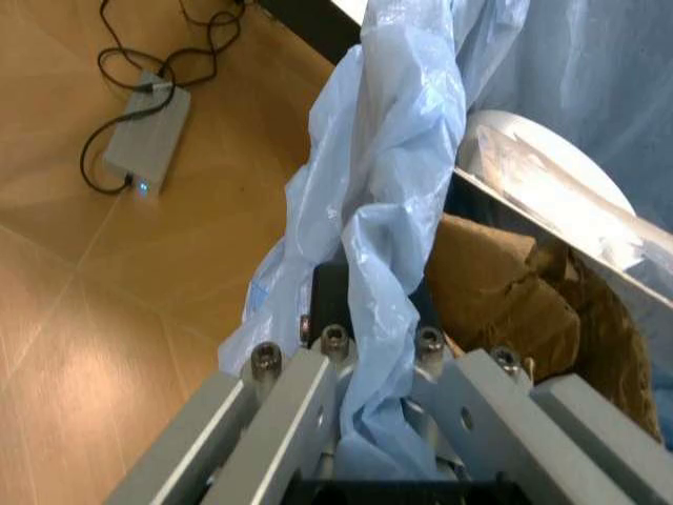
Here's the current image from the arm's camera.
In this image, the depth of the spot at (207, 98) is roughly forty-two inches.
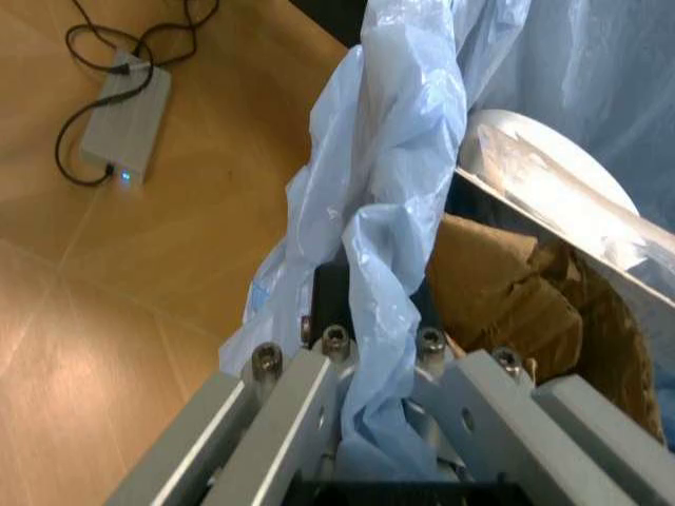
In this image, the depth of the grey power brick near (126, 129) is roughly thirty-four inches.
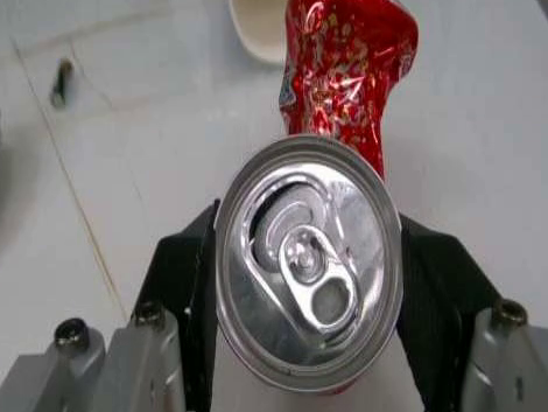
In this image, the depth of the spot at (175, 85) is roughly twelve inches.
